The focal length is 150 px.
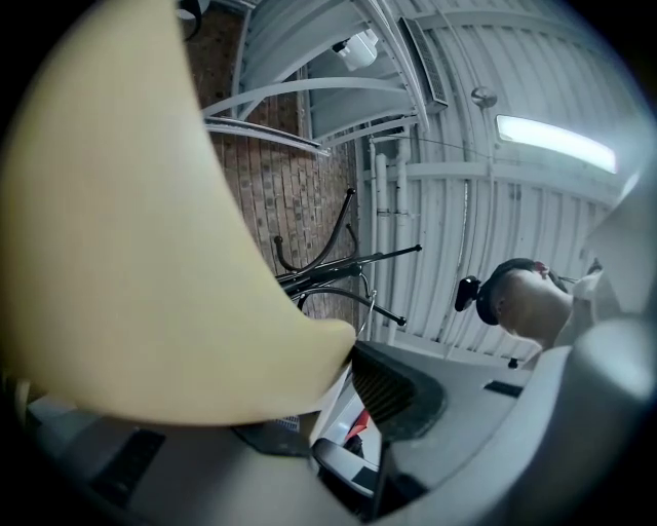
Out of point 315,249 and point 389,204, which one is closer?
point 315,249

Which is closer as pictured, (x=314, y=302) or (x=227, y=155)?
(x=227, y=155)

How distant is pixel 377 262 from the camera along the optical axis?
1.447m

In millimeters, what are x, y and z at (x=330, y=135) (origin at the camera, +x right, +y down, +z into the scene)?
(-6, -710, 694)

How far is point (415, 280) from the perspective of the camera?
5.432 ft

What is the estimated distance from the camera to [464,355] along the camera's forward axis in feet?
4.416

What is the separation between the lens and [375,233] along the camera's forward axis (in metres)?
1.355

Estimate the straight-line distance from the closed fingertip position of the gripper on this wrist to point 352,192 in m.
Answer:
0.360

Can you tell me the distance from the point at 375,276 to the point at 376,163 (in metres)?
1.044

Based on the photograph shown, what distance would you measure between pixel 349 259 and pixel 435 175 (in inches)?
52.16

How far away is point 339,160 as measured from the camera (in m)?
1.110

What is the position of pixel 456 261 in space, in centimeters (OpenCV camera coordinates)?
(127.8, -4.5, 133.4)

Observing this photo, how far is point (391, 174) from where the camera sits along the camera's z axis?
1282 millimetres

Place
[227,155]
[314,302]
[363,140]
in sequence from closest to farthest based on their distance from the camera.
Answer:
[227,155] < [314,302] < [363,140]

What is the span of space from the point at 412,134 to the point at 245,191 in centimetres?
167.5

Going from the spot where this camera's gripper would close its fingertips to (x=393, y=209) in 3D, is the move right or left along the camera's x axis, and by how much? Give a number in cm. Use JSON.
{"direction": "right", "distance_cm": 55.6}

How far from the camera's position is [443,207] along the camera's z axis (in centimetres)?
126.9

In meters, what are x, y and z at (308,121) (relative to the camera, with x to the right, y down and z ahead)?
(-0.133, -0.842, 0.708)

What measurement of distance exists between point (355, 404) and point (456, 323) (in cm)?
178.5

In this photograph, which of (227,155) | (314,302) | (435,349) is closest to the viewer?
(227,155)

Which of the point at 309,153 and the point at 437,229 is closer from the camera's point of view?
the point at 309,153

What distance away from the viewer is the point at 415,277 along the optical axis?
5.409ft

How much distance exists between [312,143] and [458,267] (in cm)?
168.9

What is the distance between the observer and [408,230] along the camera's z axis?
1558 millimetres

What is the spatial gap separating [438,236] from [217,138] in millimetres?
1847

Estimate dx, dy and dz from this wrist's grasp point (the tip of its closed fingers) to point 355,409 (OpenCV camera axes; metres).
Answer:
(0.064, 0.371, 0.248)

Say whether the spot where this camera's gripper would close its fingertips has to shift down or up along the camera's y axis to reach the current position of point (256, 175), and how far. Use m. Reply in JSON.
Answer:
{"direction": "up", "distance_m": 0.493}
